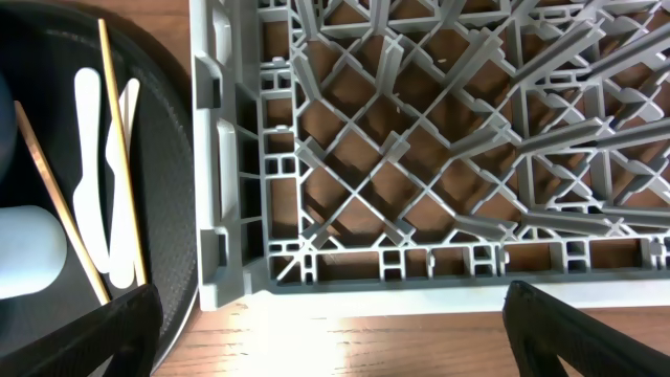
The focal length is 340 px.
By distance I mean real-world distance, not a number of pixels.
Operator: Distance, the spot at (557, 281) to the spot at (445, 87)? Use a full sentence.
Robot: Going straight from the spot at (557, 281) to the spot at (445, 87) covers 16.5 cm.
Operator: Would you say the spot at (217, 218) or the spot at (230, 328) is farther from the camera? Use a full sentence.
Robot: Of the pair the spot at (217, 218) and the spot at (230, 328), the one farther out is the spot at (230, 328).
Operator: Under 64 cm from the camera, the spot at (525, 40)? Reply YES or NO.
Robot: YES
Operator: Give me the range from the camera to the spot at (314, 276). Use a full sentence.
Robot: The spot at (314, 276) has a depth from the camera of 26.2 cm.
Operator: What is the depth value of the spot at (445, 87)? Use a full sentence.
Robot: The depth at the spot at (445, 87) is 26.9 cm.
